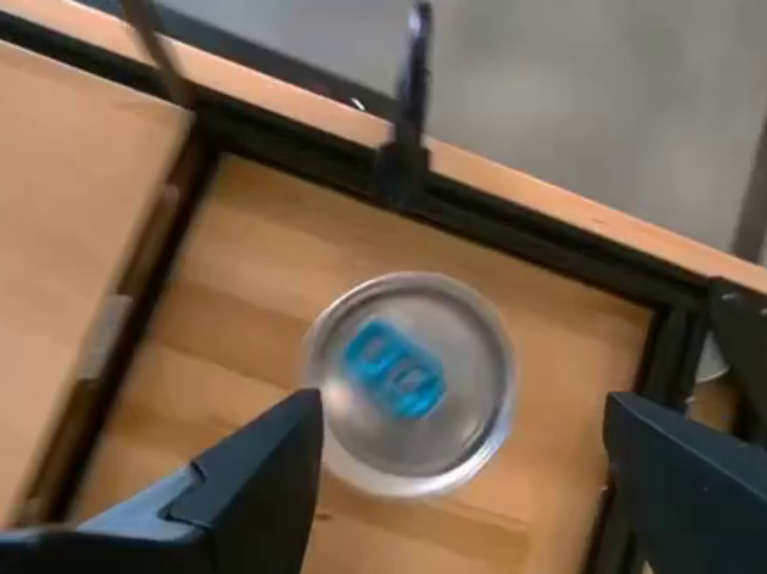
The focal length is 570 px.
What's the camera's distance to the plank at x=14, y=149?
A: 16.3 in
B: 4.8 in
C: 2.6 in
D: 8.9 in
D
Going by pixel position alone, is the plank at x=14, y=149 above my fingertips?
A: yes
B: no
A
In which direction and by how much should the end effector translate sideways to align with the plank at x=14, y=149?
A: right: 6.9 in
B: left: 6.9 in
B
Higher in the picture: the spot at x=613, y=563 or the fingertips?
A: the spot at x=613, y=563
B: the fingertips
B
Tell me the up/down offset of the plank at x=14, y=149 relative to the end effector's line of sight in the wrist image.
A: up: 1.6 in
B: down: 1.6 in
A
